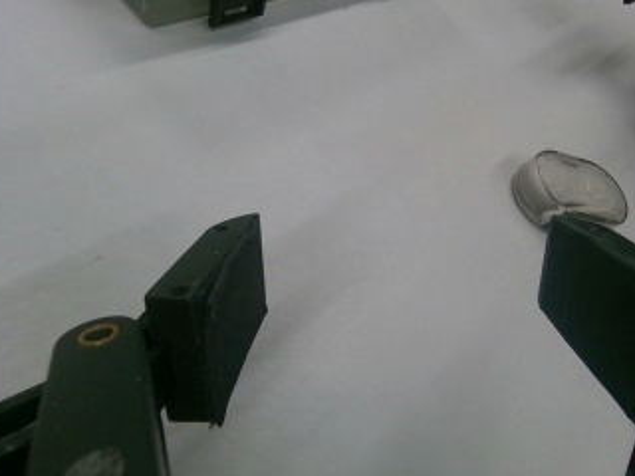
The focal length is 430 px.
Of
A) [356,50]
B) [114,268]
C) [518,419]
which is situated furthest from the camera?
[356,50]

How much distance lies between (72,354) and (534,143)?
0.25 meters

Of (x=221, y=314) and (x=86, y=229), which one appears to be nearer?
(x=221, y=314)

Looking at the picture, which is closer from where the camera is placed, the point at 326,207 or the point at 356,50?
the point at 326,207

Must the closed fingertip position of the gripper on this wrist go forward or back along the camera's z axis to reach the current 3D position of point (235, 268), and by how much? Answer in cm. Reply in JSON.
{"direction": "back", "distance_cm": 2.9}

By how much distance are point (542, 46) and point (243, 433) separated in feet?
1.06

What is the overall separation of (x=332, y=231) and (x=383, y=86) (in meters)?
0.10

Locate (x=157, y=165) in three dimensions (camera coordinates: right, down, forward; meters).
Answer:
(-0.056, -0.025, 0.157)

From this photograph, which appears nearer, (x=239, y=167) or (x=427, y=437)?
(x=427, y=437)

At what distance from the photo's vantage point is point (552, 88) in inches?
10.99

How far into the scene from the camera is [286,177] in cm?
17.3

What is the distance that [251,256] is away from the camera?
9.2 centimetres

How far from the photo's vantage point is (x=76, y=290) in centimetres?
13.0

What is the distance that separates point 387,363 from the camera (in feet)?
0.49

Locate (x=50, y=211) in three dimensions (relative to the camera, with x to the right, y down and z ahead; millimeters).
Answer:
(-80, -8, 138)

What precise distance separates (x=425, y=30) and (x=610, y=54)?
0.20 meters

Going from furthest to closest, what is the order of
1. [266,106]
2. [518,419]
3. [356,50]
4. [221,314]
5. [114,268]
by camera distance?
[356,50] > [266,106] > [518,419] > [114,268] > [221,314]

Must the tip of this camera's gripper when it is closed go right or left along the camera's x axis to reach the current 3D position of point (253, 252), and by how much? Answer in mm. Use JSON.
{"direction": "left", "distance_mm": 34}

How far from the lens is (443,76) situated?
0.792ft

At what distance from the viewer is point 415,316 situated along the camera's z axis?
163 mm

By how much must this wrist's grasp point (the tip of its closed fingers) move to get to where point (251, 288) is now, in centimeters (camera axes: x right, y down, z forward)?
(-3.4, 0.9, -1.9)

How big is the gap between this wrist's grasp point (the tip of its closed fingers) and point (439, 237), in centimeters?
8.2

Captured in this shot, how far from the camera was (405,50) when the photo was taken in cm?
24.0

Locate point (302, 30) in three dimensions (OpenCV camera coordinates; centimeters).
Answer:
(-0.7, -10.4, 21.8)

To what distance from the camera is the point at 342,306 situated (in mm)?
155

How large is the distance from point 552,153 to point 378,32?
11.6 centimetres

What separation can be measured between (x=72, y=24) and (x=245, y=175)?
87 mm
